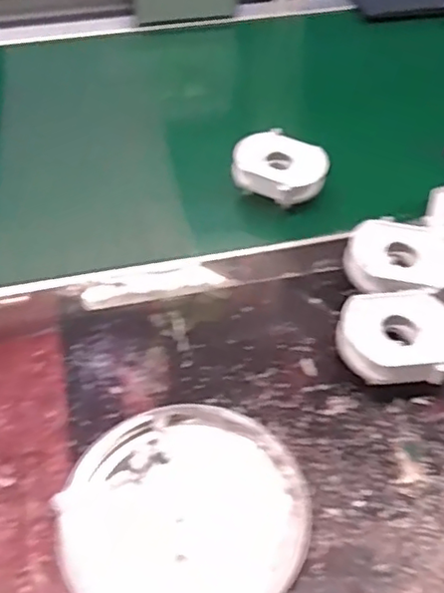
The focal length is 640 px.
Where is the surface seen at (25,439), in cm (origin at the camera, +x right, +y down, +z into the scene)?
(-11.8, 8.6, 38.8)

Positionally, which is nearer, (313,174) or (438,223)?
(438,223)

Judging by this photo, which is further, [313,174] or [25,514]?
[313,174]

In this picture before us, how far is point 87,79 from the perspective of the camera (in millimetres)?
775

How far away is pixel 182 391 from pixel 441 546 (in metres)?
0.175

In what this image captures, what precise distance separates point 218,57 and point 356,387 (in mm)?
558

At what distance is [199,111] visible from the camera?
34.03 inches

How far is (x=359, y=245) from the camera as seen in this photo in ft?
1.453

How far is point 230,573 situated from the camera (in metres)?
0.330

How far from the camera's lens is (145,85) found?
0.812 metres

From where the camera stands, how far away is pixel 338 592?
0.324 meters

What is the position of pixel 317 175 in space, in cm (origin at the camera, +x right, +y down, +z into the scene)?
(7.7, -9.7, 51.9)

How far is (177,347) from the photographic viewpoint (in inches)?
17.12

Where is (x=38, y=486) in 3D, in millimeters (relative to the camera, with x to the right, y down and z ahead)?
(-104, 108, 368)

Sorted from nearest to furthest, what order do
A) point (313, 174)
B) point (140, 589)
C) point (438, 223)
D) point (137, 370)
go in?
point (140, 589), point (137, 370), point (438, 223), point (313, 174)

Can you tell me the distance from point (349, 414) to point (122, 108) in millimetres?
563

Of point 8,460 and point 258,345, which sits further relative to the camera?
point 258,345

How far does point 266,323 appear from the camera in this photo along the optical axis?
44.5 cm

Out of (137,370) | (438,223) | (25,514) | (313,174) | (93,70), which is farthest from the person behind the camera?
(93,70)

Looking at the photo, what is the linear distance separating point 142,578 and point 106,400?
0.381 feet

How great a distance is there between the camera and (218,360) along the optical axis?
42.8cm

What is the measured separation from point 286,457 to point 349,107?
0.617 m

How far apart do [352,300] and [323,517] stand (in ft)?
0.443
